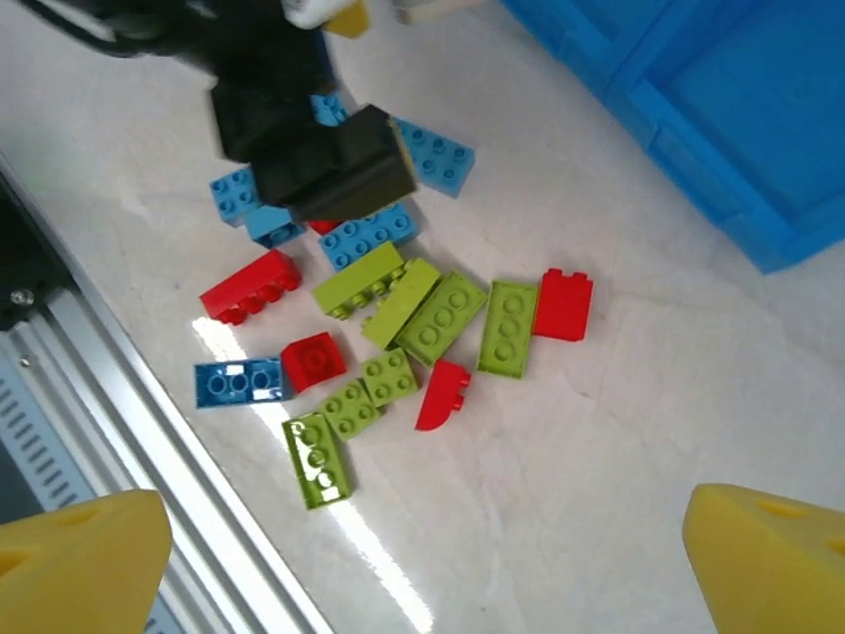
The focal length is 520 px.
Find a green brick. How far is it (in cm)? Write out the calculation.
Location: (442, 317)
Opposite edges: (412, 356), (471, 280)
Size in pixels = sqrt((471 - 412)^2 + (356 - 280)^2) = 96 px
Real size: about 6.6 cm
Depth = focal length * real size / size in pixels = 520 * 6.6 / 96 = 35.8 cm
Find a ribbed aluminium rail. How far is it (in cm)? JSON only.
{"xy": [119, 344], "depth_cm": 39.6}
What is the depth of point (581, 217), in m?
0.36
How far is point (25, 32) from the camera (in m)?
0.43
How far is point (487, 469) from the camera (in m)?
0.35
